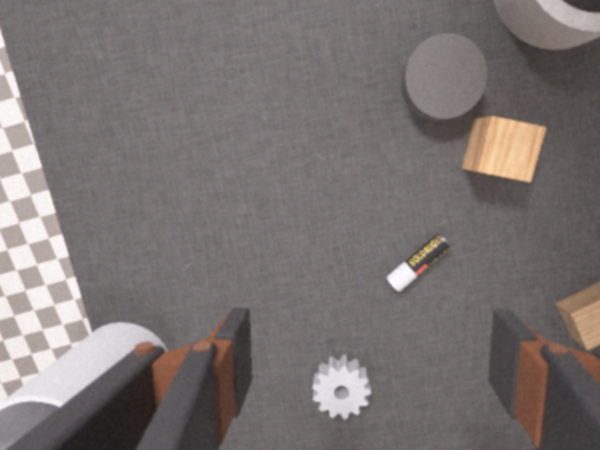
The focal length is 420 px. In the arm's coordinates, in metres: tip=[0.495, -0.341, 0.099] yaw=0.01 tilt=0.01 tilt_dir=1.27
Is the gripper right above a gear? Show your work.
Gear: pixel (341, 395)
Spot straight below the gripper: (354, 233)
Offset right in the image ≈ -0.009 m
Offset up in the image ≈ -0.127 m
Image right, in the arm's axes = (cos(yaw), sin(yaw)) = (cos(0.01), sin(0.01)) = (1.000, 0.010)
Image up, in the arm's axes = (-sin(yaw), cos(yaw)) = (-0.010, 1.000)
Move = offset right × image right + offset up × image up = -0.009 × (1.000, 0.010) + (-0.127) × (-0.010, 1.000) = (-0.008, -0.127) m
Goal = tip + move = (0.495, -0.341) + (-0.008, -0.127) = (0.487, -0.468) m
Length of the move = √((-0.008)² + (-0.127)²) = 0.127 m
Lined up (within 0.02 m)? 0.127 ≥ 0.02, so no
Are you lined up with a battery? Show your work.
Battery: pixel (419, 262)
Spot straight below the gripper: (354, 233)
Offset right in the image ≈ 0.047 m
Offset up in the image ≈ -0.018 m
Image right, in the arm's axes = (cos(yaw), sin(yaw)) = (cos(0.01), sin(0.01)) = (1.000, 0.010)
Image up, in the arm's axes = (-sin(yaw), cos(yaw)) = (-0.010, 1.000)
Move = offset right × image right + offset up × image up = 0.047 × (1.000, 0.010) + (-0.018) × (-0.010, 1.000) = (0.047, -0.018) m
Goal = tip + move = (0.495, -0.341) + (0.047, -0.018) = (0.542, -0.359) m
Length of the move = √(0.047² + (-0.018)²) = 0.050 m
Lined up (within 0.02 m)? 0.050 ≥ 0.02, so no
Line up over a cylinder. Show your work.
Cylinder: pixel (444, 76)
Spot straight below the gripper: (354, 233)
Offset right in the image ≈ 0.056 m
Offset up in the image ≈ 0.109 m
Image right, in the arm's axes = (cos(yaw), sin(yaw)) = (cos(0.01), sin(0.01)) = (1.000, 0.010)
Image up, in the arm's axes = (-sin(yaw), cos(yaw)) = (-0.010, 1.000)
Move = offset right × image right + offset up × image up = 0.056 × (1.000, 0.010) + 0.109 × (-0.010, 1.000) = (0.055, 0.110) m
Goal = tip + move = (0.495, -0.341) + (0.055, 0.110) = (0.550, -0.231) m
Length of the move = √(0.055² + 0.110²) = 0.123 m
Lined up already (within 0.02 m)? 0.123 ≥ 0.02, so no
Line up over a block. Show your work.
Block: pixel (596, 315)
Spot straight below the gripper: (354, 233)
Offset right in the image ≈ 0.174 m
Offset up in the image ≈ -0.055 m
Image right, in the arm's axes = (cos(yaw), sin(yaw)) = (cos(0.01), sin(0.01)) = (1.000, 0.010)
Image up, in the arm's axes = (-sin(yaw), cos(yaw)) = (-0.010, 1.000)
Move = offset right × image right + offset up × image up = 0.174 × (1.000, 0.010) + (-0.055) × (-0.010, 1.000) = (0.175, -0.053) m
Goal = tip + move = (0.495, -0.341) + (0.175, -0.053) = (0.670, -0.394) m
Length of the move = √(0.175² + (-0.053)²) = 0.183 m
Lined up already (within 0.02 m)? 0.183 ≥ 0.02, so no
